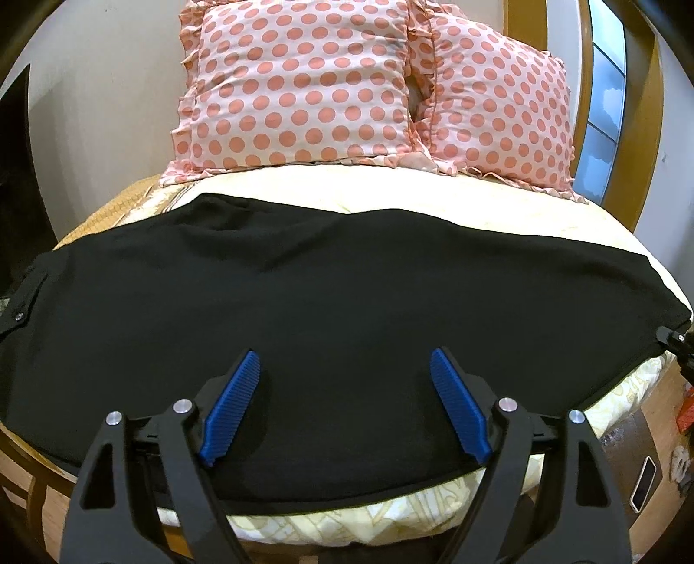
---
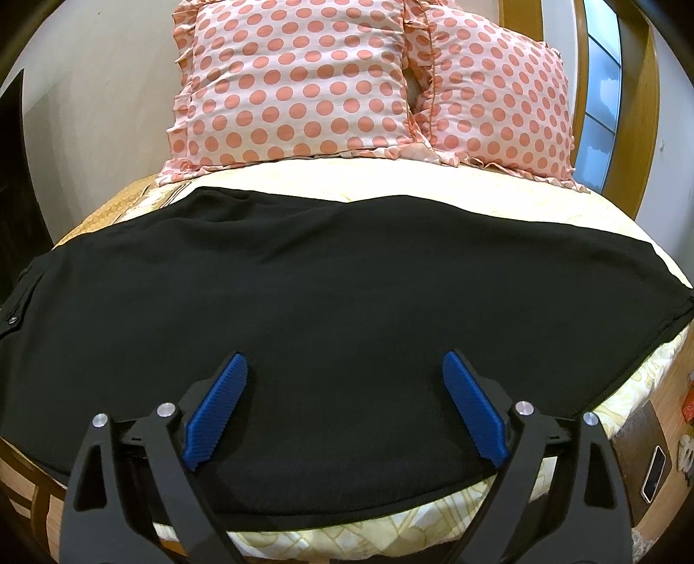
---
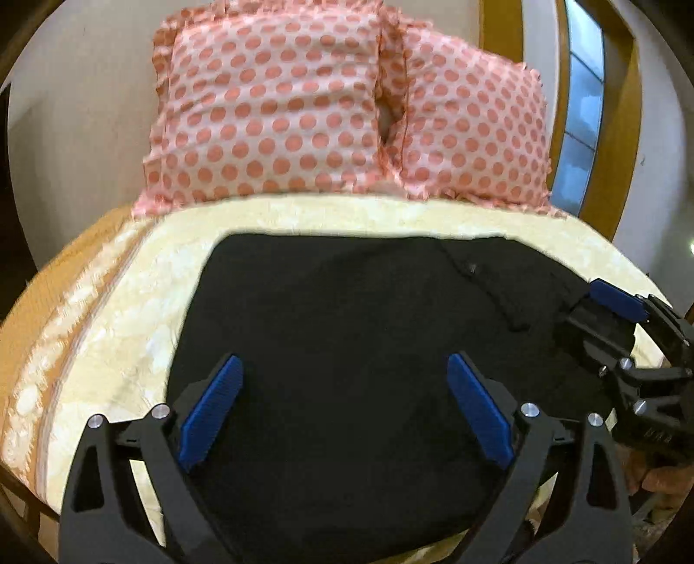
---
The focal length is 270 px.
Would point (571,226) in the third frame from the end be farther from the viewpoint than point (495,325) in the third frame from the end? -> yes
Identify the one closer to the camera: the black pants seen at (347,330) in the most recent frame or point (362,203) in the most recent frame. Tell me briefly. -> I'd say the black pants seen at (347,330) in the most recent frame.
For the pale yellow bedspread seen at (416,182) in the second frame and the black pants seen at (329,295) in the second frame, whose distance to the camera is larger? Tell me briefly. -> The pale yellow bedspread is the farther one.
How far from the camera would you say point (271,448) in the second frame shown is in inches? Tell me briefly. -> 3.4 in.
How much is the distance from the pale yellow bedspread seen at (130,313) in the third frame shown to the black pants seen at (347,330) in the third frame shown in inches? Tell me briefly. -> Approximately 7.8 in.
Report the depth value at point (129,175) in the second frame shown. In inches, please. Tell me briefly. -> Approximately 18.4 in.
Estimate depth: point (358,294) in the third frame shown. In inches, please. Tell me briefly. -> 6.9 in.
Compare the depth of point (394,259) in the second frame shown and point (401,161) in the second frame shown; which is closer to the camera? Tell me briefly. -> The nearer one is point (394,259) in the second frame shown.
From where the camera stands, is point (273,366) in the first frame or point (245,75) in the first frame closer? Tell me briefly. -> Going with point (273,366) in the first frame.
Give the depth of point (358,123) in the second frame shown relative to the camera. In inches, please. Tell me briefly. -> It's roughly 15.1 in from the lens.
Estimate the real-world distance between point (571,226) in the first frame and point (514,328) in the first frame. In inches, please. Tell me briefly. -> Around 13.1 in, point to point.
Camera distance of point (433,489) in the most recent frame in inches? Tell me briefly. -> Approximately 3.3 in.
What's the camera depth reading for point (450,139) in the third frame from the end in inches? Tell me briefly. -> About 16.9 in from the camera.
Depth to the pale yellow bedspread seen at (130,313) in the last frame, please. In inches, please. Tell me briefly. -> Approximately 7.2 in.
